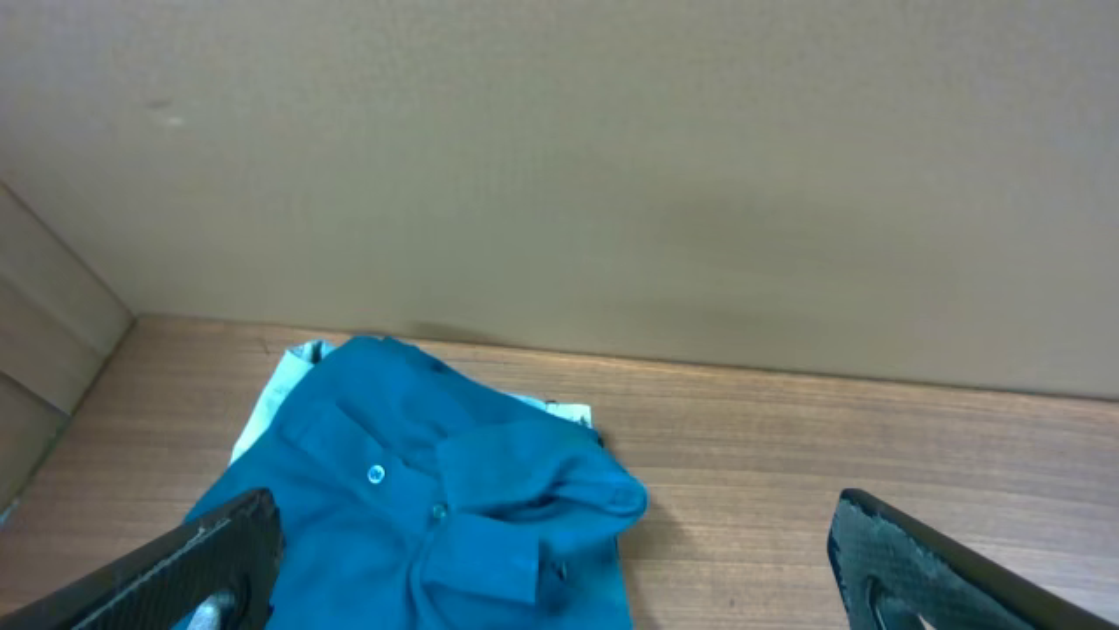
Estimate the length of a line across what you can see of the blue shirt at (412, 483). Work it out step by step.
True size ≈ 27.3 cm
Endpoints: (218, 481), (643, 487)
Apparent size = √((643 - 218)² + (487 - 481)²) = 425 px
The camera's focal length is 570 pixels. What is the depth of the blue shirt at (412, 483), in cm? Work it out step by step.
Distance = focal length × true size / apparent size = 570 × 27.3 / 425 = 36.6 cm
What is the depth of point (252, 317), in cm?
55.7
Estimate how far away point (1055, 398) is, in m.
0.52
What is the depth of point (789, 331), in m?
0.48
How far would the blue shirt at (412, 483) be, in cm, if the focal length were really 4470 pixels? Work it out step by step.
Distance = focal length × true size / apparent size = 4470 × 27.3 / 425 = 287.1 cm
